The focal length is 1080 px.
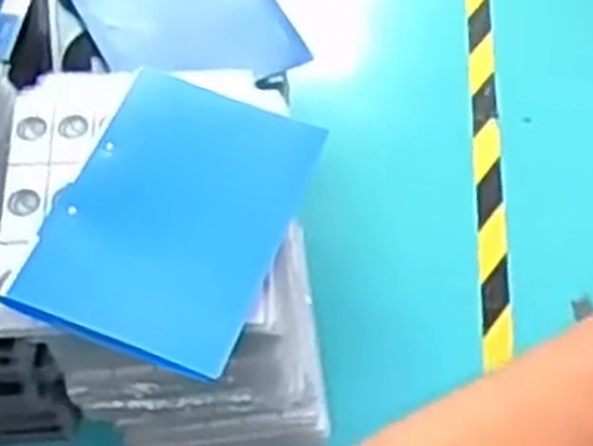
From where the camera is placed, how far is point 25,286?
3.510 feet

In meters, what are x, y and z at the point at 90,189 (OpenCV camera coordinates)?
(-0.212, -0.035, 1.117)

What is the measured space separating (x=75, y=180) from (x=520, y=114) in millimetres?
774

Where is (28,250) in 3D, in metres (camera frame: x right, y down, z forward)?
(-0.277, 0.028, 1.124)

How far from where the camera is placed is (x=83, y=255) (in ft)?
3.585

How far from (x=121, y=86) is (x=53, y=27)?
0.235 meters

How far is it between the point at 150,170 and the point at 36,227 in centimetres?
13.6

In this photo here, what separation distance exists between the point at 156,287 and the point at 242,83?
10.41 inches

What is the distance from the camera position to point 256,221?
109.7 cm

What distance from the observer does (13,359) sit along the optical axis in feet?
3.783

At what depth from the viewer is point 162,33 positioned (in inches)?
55.97

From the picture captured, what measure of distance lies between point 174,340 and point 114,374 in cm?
17.5

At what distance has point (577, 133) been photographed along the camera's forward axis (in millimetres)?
1612

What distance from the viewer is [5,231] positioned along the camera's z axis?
1.109 meters

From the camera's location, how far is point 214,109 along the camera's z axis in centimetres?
115.7

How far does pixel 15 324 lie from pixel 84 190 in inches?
6.06

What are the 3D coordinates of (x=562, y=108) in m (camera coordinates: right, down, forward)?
(0.404, -0.174, 1.639)

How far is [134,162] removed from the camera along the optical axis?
1131mm
